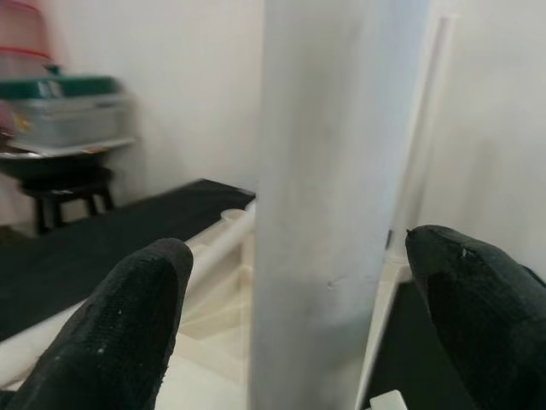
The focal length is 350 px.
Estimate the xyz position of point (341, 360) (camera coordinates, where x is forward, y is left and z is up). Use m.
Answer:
(0.098, -0.018, -0.042)

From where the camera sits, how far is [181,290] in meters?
0.088

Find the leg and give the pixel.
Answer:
(333, 214)

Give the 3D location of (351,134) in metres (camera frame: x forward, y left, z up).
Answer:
(0.071, -0.015, 0.015)

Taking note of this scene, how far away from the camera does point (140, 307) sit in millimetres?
68

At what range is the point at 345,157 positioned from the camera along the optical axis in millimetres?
73

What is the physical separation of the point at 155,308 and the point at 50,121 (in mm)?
992

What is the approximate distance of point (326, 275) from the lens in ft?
0.291

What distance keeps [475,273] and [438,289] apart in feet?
0.041

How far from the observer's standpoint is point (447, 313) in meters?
0.078

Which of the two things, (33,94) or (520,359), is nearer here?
(520,359)

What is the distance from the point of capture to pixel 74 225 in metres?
0.795

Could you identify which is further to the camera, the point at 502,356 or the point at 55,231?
the point at 55,231

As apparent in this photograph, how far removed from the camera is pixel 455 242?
82 millimetres

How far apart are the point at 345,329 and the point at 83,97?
1011mm

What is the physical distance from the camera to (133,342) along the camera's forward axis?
6.4 cm

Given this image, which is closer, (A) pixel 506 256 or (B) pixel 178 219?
(A) pixel 506 256
